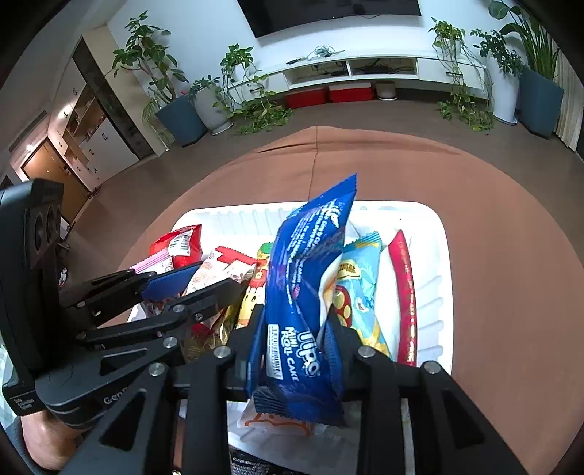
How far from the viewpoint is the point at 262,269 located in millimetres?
145

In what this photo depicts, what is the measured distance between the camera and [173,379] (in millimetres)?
63

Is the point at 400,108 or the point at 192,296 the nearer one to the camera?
the point at 192,296

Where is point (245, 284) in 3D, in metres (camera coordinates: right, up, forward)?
(-0.030, -0.021, 0.142)

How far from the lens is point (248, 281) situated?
143 mm

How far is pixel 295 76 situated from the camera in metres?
1.33

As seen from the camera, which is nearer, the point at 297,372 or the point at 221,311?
the point at 297,372

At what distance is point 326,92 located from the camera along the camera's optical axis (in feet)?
4.52

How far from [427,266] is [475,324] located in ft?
0.19

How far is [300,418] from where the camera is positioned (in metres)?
0.09

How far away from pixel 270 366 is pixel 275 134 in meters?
1.54

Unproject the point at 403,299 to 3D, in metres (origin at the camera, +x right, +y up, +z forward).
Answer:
(0.060, -0.025, 0.107)

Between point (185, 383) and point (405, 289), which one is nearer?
point (185, 383)

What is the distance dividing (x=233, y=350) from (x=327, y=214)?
0.07m

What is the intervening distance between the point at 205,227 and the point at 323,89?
1676mm

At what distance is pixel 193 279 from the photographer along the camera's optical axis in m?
0.15

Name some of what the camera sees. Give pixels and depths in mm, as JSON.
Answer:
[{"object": "long red stick", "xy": [405, 292], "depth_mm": 108}, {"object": "light blue packet", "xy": [361, 285], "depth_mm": 116}, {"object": "blue mini roll cake packet", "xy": [310, 255], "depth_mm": 88}, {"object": "white ribbed tray", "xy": [431, 292], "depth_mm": 114}]

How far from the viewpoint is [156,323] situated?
3.49 inches
